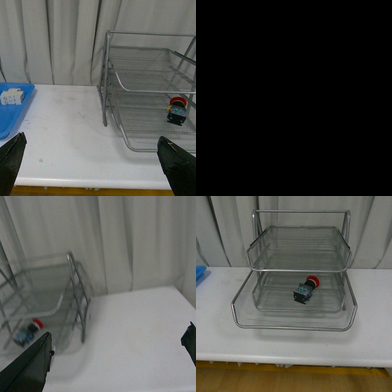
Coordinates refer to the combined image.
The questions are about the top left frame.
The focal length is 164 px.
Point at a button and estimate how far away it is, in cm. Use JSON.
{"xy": [178, 111], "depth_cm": 38.8}
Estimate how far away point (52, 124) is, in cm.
51.6
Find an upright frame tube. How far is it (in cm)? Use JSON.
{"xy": [105, 73], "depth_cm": 50.8}
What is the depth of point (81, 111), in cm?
57.8
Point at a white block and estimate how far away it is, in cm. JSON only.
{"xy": [11, 97], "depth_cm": 60.5}
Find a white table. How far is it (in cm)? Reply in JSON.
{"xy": [66, 118], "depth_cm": 54.3}
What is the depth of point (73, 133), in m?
0.483
